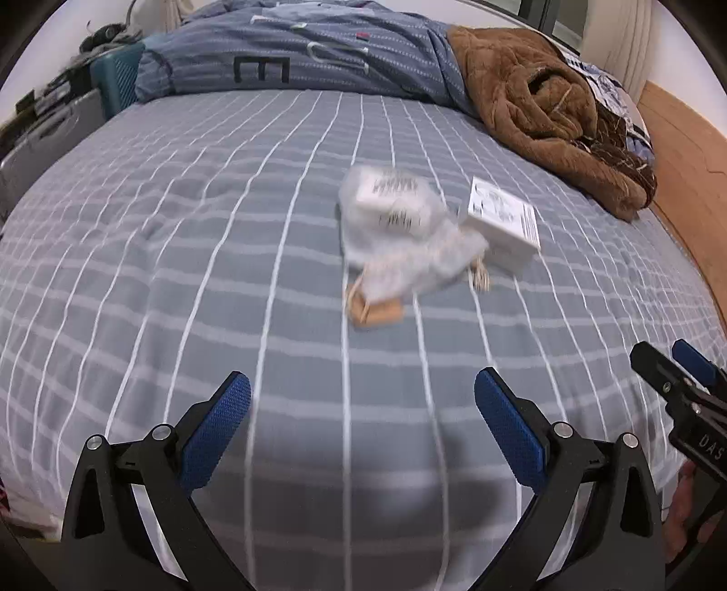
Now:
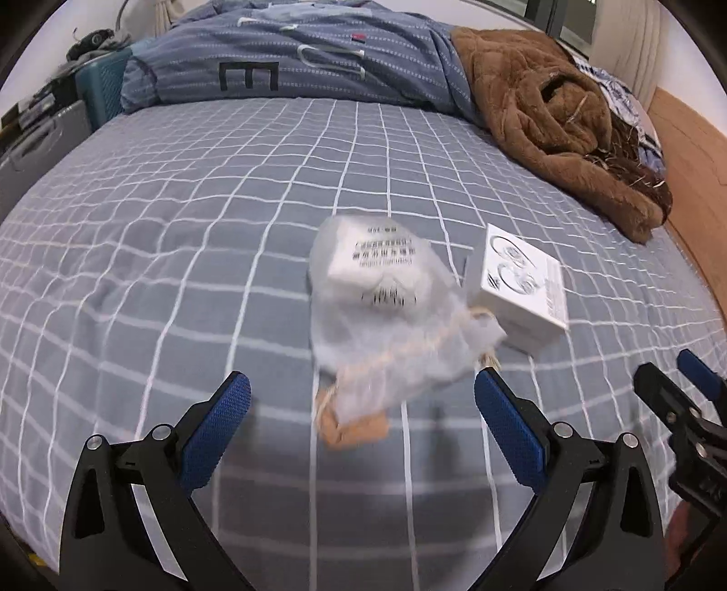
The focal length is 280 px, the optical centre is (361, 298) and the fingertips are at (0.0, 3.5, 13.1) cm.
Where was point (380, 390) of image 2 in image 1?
[396, 279]
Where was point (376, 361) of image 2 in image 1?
[392, 259]
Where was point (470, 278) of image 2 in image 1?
[461, 215]
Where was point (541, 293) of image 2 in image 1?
[517, 222]
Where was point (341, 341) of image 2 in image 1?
[365, 248]
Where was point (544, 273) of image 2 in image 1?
[520, 211]
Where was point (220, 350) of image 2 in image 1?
[269, 258]
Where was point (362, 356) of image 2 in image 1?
[381, 256]
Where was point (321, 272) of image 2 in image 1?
[349, 201]
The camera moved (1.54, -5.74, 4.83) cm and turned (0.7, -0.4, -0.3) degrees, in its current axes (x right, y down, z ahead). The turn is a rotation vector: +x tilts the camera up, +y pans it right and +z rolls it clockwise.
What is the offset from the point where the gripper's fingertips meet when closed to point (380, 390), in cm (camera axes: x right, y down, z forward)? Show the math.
Same point in image 1: (396, 279)
Lens distortion: small
Without the rotation = (396, 279) rotated by (-0.7, 0.4, 0.3) degrees = (398, 283)
Parallax in y = 283 − 390 = -107 px
Pixels from centre = 283 − 298 = -15 px
Depth = (focal length × move down − pixels from centre × move ahead) ÷ parallax = (280 × (-5.74) − (-15) × 4.83) ÷ (-107) = (-1607.2 − (-72.45)) ÷ (-107) = -1534.75 ÷ (-107) = 14.3 cm
Right of the camera ≈ 1.0 cm
Down from the camera ≈ 4.9 cm
From the fingertips = (right, down, depth) − fingertips = (1.0, 4.9, 14.3) − (0.0, 3.5, 13.1) = (1.0, 1.4, 1.2) cm
Would closing now pinch that exact spot? maybe
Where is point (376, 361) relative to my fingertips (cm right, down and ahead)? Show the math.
Same point in image 1: (392, 259)
Lens distortion: small
Without the rotation = (392, 259) rotated by (-0.7, 0.4, 0.3) degrees = (394, 263)
Parallax in y = 263 − 361 = -98 px
Pixels from centre = 263 − 298 = -35 px
Depth = (focal length × move down − pixels from centre × move ahead) ÷ parallax = (280 × (-5.74) − (-35) × 4.83) ÷ (-98) = (-1607.2 − (-169.05)) ÷ (-98) = -1438.15 ÷ (-98) = 14.7 cm
Right of the camera = (x − centre x) × depth ÷ focal length = (376 − 361) × 14.7 ÷ 280 = 0.8 cm
Down from the camera = (y − centre y) × depth ÷ focal length = (361 − 298) × 14.7 ÷ 280 = 3.3 cm
From the fingertips = (right, down, depth) − fingertips = (0.8, 3.3, 14.7) − (0.0, 3.5, 13.1) = (0.8, -0.2, 1.6) cm
Would closing now pinch that exact spot? no
